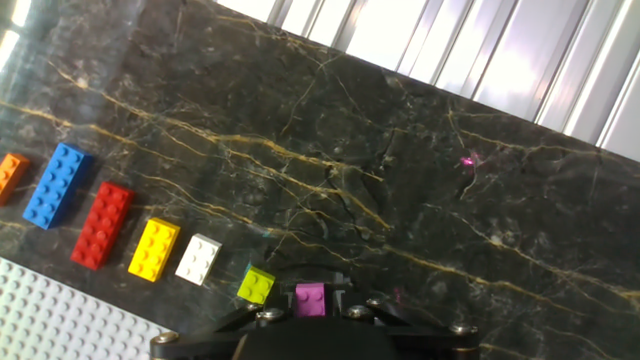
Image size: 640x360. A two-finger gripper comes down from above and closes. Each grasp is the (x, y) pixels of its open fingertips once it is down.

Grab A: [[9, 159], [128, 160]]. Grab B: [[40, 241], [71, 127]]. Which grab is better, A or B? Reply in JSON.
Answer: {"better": "B", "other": "blocked"}

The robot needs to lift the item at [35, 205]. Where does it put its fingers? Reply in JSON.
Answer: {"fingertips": [[40, 254], [81, 117]]}

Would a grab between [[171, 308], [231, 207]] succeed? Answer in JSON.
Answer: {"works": true}

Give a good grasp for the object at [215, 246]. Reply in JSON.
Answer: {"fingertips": [[187, 307], [213, 207]]}

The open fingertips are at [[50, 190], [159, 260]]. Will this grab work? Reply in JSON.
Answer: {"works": false, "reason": "blocked"}

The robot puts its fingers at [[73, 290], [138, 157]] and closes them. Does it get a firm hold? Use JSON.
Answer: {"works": true}

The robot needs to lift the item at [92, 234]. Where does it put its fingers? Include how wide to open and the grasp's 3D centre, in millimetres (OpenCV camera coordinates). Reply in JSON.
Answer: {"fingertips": [[88, 280], [123, 169]], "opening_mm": 67, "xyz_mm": [-124, 28, 260]}

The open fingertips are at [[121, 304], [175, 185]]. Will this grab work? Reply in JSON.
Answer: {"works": true}

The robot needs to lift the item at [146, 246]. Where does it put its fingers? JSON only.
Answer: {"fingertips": [[139, 293], [171, 202]]}

